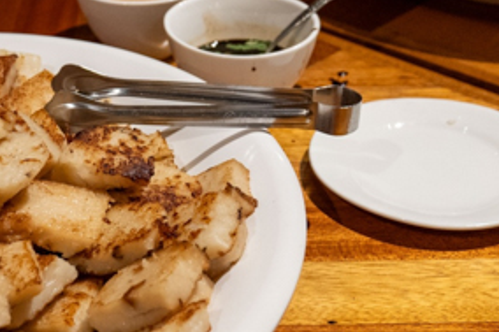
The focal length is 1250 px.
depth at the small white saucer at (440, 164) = 0.782 m
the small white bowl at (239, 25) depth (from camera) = 0.886 m
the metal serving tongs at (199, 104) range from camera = 0.718 m
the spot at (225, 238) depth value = 0.602 m
